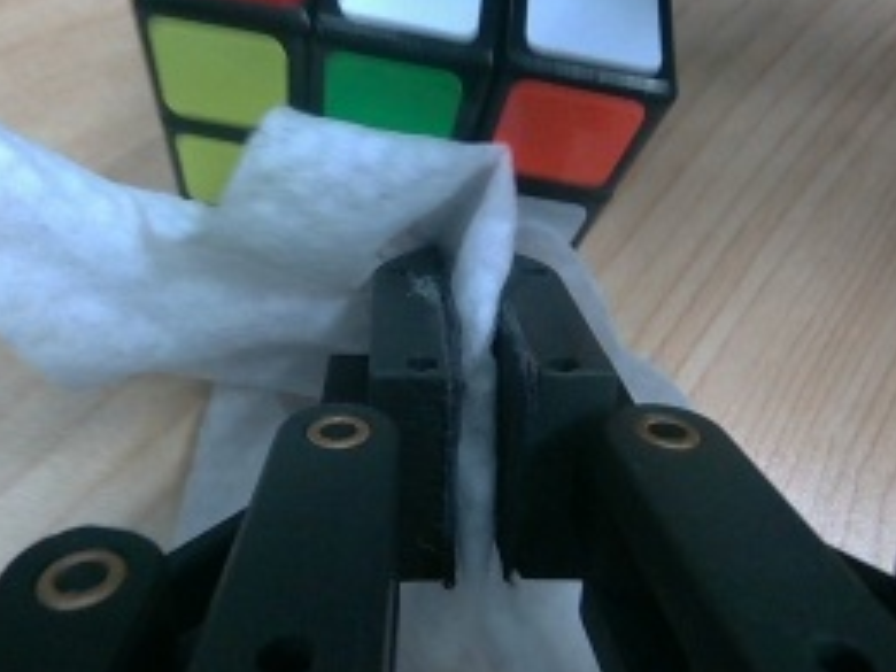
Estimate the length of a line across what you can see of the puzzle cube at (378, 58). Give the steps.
True size ≈ 5.7 cm
Opposite edges: (146, 58), (673, 58)
Size in pixels = 673 − 146 = 527 px
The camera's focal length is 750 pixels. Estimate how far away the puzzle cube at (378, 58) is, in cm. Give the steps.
Depth = focal length × true size ÷ size in pixels = 750 × 5.7 ÷ 527 = 8.1 cm
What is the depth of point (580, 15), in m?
0.080
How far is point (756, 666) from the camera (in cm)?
3.8
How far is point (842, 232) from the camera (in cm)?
14.1
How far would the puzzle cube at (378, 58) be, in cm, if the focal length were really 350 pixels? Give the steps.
Depth = focal length × true size ÷ size in pixels = 350 × 5.7 ÷ 527 = 3.8 cm
